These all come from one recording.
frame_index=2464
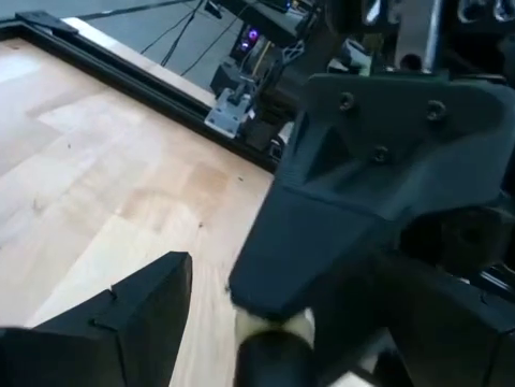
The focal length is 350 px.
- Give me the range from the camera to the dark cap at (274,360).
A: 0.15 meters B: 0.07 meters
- B
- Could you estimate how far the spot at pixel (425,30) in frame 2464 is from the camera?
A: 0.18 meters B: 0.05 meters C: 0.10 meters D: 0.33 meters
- C
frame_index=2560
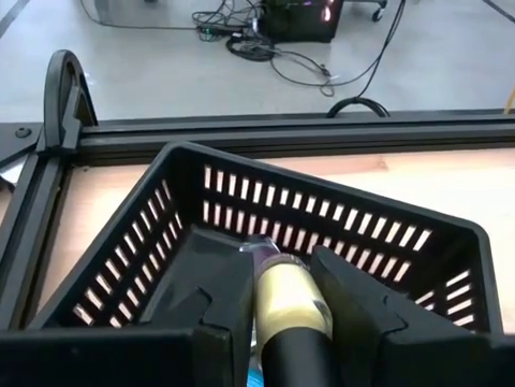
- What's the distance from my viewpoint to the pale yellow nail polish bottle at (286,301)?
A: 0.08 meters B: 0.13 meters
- A
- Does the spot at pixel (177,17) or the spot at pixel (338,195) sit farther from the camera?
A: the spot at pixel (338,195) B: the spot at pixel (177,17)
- B
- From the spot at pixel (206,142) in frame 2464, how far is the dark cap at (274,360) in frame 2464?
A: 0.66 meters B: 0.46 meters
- B
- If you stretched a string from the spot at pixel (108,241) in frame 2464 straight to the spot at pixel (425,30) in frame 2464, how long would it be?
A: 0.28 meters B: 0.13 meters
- A
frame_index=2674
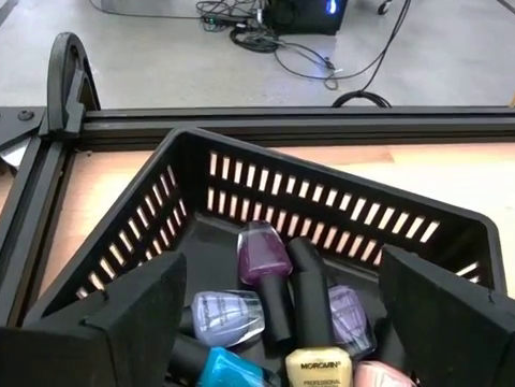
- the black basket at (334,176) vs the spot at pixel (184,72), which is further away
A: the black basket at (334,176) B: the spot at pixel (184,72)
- B
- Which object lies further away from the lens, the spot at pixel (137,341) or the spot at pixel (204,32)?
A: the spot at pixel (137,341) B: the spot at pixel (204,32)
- B
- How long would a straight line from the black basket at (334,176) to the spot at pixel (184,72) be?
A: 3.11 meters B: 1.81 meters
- B
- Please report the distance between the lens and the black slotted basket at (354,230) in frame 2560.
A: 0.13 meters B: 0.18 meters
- B
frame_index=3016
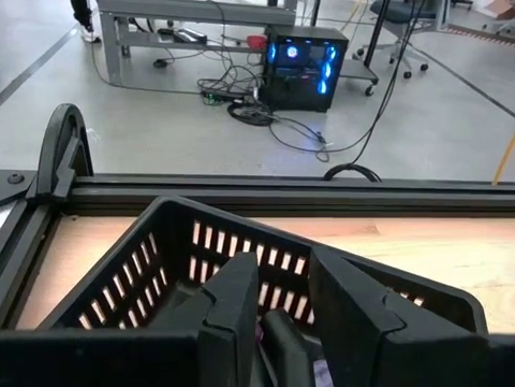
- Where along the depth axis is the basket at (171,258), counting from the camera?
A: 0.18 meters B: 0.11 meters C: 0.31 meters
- A
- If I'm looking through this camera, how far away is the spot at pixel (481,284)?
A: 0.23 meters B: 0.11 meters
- A
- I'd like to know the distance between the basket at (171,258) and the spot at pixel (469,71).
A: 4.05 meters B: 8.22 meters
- A
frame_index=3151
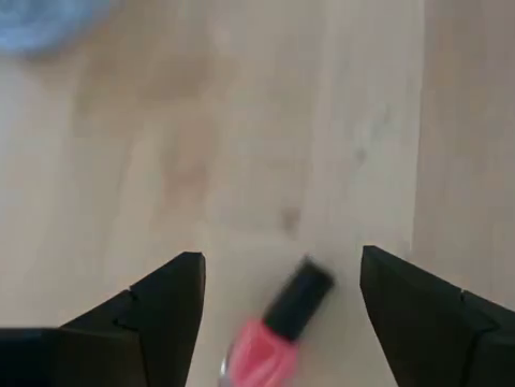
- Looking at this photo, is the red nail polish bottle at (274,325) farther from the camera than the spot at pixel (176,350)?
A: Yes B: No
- A
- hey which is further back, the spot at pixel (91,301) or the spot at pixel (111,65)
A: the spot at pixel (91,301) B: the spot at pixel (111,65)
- B
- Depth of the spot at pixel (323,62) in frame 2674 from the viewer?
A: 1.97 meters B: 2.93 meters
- A
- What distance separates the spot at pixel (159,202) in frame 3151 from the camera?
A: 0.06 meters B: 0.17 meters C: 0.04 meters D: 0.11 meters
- B
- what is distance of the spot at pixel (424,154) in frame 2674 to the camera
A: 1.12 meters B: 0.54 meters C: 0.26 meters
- C
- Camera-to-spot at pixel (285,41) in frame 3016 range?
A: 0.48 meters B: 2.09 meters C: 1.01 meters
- B
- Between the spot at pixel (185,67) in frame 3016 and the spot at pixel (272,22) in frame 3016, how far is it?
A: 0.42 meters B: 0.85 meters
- B
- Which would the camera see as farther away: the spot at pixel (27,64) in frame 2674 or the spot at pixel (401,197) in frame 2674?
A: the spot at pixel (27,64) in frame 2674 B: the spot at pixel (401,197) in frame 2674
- A
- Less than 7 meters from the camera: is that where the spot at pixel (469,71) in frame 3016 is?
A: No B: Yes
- B
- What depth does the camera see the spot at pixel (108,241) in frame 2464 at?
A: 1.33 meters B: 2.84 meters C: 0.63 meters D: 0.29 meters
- D
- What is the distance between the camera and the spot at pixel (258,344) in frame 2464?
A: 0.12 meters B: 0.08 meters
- B
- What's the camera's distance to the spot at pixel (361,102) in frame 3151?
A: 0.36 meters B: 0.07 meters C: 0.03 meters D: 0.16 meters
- D
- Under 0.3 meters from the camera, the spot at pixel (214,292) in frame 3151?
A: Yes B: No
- A
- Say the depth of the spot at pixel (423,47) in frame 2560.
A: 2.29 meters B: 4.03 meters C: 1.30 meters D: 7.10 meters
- A
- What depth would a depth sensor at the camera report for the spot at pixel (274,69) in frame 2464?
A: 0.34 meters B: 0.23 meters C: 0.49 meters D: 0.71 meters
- C
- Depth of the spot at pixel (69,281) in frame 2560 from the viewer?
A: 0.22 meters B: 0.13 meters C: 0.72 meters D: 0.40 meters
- B
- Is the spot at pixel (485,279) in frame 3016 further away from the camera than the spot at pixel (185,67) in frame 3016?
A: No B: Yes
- A
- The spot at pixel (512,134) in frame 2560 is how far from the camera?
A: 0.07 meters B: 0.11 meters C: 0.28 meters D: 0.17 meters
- C
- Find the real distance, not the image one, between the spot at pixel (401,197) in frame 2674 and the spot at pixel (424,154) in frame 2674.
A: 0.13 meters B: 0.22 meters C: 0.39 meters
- A
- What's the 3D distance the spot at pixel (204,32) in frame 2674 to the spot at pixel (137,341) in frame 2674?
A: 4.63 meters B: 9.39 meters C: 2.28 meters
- C
